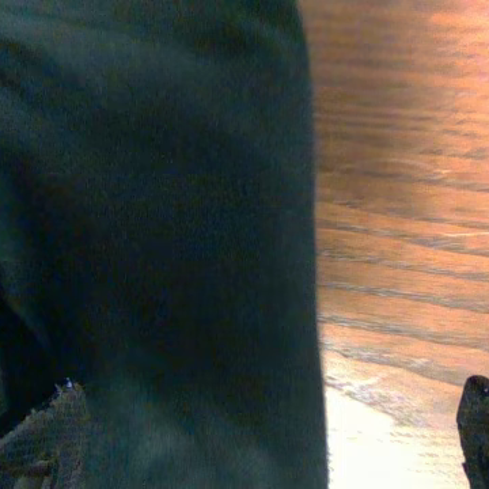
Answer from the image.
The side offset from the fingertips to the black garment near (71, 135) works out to 6 centimetres left.
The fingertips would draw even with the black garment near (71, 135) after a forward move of 8 centimetres.
